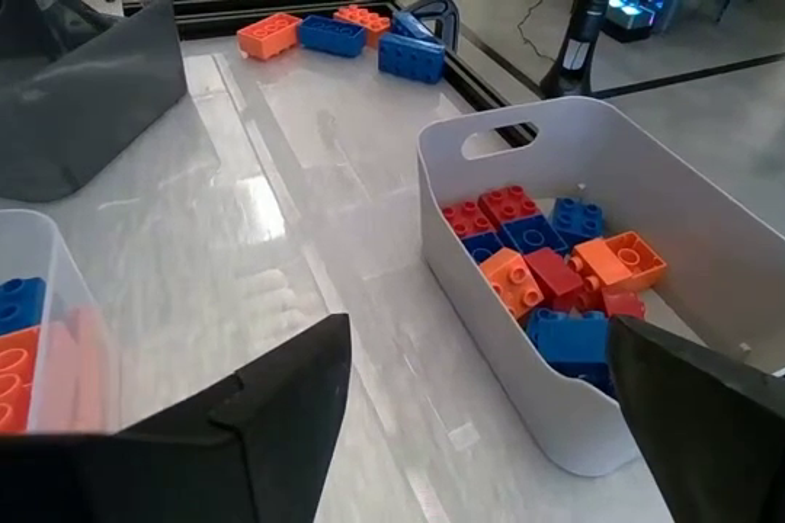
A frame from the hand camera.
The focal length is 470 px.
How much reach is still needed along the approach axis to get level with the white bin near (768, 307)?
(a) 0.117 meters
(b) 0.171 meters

(a)

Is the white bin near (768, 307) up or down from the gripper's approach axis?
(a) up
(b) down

(b)

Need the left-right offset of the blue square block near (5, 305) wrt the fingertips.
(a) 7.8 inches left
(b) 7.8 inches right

(a)

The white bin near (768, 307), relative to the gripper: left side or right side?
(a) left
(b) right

(b)

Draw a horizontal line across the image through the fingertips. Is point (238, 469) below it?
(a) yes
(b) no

(a)

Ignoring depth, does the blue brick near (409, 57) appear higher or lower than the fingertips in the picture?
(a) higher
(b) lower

(a)

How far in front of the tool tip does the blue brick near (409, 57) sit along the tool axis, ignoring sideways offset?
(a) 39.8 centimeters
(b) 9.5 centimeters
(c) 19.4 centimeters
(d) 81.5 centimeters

(a)

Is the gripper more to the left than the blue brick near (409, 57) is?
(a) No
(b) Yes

(a)

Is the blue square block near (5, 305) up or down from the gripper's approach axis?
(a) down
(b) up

(a)

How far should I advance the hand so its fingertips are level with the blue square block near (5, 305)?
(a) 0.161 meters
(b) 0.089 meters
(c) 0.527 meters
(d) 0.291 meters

(b)

